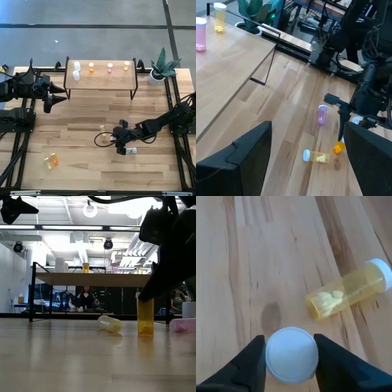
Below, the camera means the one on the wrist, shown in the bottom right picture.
[request] What's the physical length of the yellow bottle located at (x=349, y=293), in mm? Leave out the unit.
[reply] 66
[request] Give me the width of the yellow bottle located at (x=349, y=293), please. Give it in mm. Leave out the unit.
[reply] 25
